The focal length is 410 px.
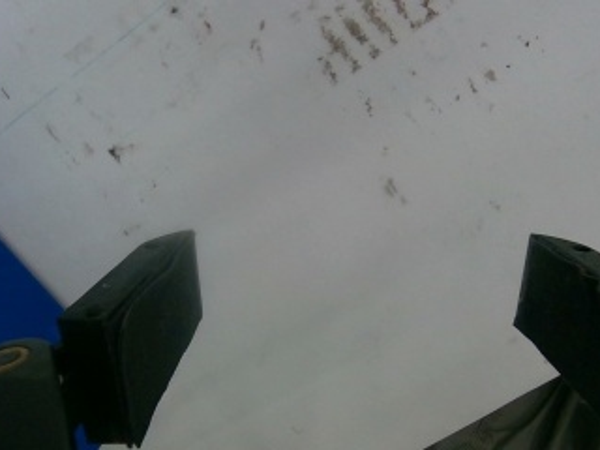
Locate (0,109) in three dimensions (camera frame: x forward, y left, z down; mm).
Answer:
(209, 149, -58)

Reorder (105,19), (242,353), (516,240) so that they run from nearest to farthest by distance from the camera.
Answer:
(105,19) → (516,240) → (242,353)

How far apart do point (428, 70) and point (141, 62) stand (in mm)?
142

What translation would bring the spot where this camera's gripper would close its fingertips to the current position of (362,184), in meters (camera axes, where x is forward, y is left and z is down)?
(0.104, -0.019, -0.029)

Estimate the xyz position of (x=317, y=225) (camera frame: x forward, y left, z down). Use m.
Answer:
(0.223, -0.010, 0.001)

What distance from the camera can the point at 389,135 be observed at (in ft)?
0.689

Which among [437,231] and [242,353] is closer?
[437,231]

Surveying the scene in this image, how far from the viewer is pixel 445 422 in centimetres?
25.8

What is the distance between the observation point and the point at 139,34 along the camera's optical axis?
199mm

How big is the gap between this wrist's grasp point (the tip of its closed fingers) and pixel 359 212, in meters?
0.110

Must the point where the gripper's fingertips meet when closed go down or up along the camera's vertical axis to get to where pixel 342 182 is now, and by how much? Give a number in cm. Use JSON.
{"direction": "up", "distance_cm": 3.0}

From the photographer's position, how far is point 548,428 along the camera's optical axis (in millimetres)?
413

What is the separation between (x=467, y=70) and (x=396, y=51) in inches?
1.48

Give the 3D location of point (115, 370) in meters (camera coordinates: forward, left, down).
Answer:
(0.067, 0.030, 0.023)

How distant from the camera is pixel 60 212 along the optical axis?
8.75 inches

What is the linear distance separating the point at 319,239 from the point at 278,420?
0.404ft

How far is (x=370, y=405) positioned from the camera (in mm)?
254

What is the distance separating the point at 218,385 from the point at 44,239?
0.129 m

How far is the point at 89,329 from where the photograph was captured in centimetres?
6.4

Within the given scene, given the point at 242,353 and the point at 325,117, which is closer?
the point at 325,117

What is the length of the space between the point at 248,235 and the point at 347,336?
0.085m

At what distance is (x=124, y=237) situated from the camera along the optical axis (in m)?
0.226

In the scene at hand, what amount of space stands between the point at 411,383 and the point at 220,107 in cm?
19.7

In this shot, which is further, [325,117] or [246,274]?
[246,274]

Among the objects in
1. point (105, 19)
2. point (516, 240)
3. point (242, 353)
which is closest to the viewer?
point (105, 19)

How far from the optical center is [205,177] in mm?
217

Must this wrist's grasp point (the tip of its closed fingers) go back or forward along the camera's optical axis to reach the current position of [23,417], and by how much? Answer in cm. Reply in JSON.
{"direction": "back", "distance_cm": 6.0}
